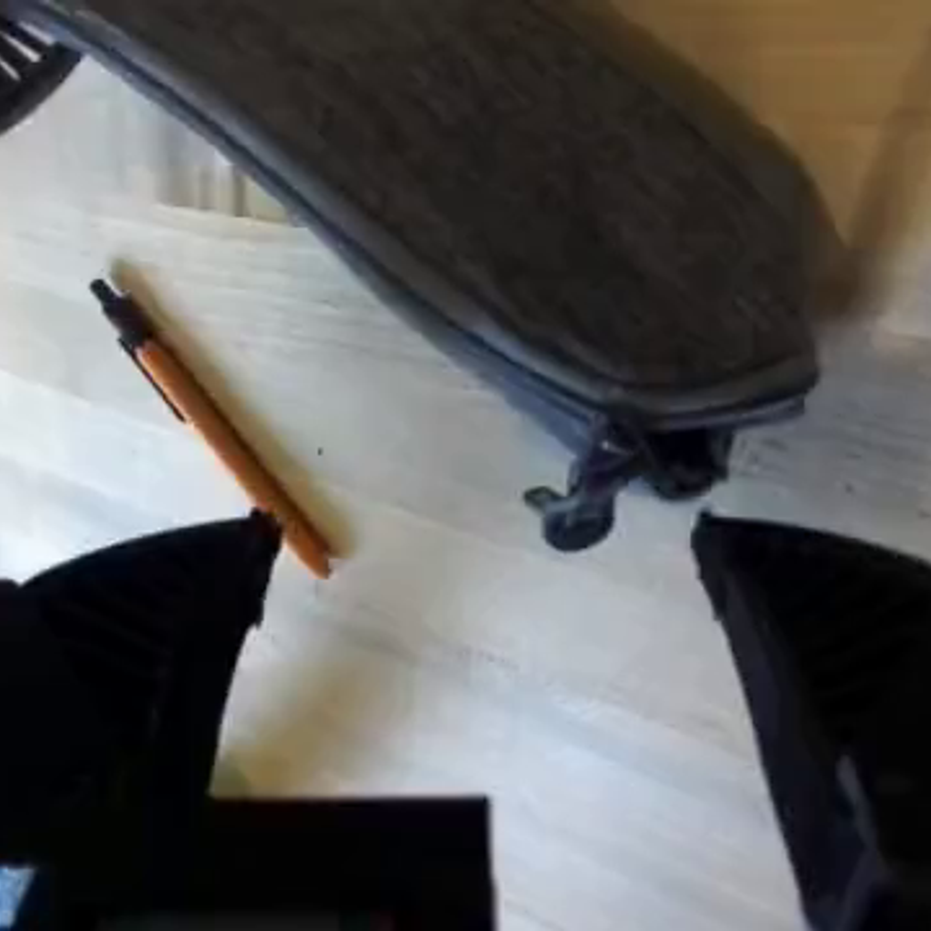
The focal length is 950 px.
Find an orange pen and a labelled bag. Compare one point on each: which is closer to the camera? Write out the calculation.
Orange pen: at (190, 402), depth ≈ 36.0 cm
Labelled bag: at (575, 218), depth ≈ 18.9 cm
Depths: 18.9 < 36.0
Closer: labelled bag
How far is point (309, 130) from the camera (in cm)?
18.5
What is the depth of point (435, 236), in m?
0.18
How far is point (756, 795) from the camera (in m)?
0.29
